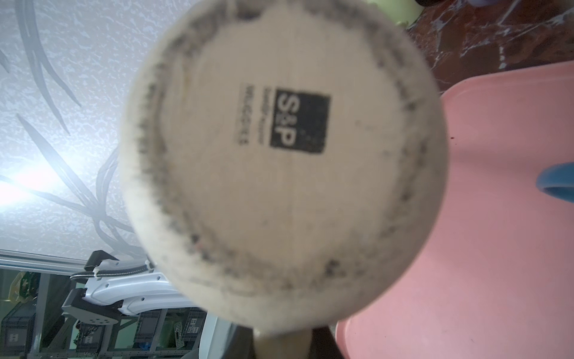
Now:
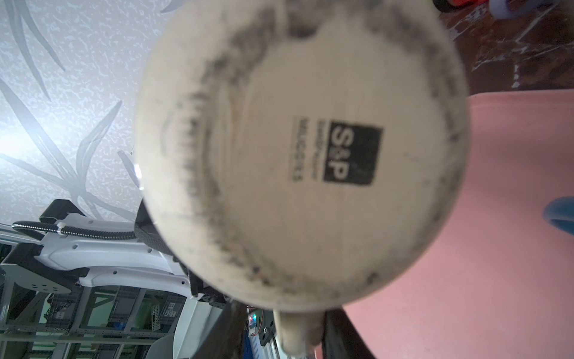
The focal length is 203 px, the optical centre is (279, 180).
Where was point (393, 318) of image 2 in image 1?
[409, 305]
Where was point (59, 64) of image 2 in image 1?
[76, 101]
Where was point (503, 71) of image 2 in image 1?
[489, 55]
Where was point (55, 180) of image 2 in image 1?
[78, 208]
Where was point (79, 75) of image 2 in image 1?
[94, 109]
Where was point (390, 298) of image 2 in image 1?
[404, 285]
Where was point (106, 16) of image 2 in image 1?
[114, 53]
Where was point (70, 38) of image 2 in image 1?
[83, 77]
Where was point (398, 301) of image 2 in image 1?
[412, 287]
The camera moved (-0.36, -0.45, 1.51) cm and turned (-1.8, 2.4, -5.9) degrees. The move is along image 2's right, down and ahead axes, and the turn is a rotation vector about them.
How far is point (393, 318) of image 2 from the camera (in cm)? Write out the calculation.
Same point in image 1: (409, 305)
Lens distortion: small, but non-square pixels can throw off triangulation
Depth ≈ 23.2 cm
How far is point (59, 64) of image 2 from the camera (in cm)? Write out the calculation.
Same point in image 1: (76, 101)
Lens distortion: small, but non-square pixels can throw off triangulation
Depth ≈ 48.7 cm
